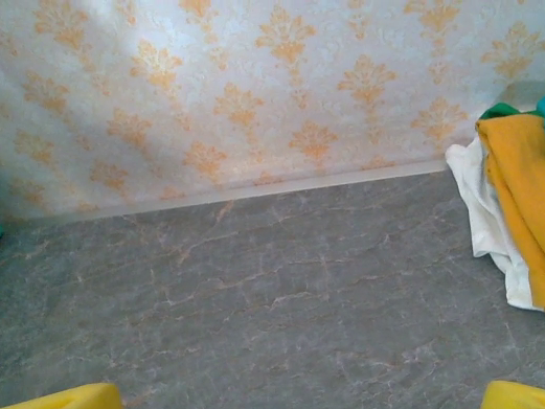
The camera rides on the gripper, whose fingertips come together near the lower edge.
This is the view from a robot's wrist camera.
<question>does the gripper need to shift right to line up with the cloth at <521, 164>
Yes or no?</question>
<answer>Yes.</answer>
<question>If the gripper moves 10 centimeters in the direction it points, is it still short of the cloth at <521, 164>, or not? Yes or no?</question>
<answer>Yes.</answer>
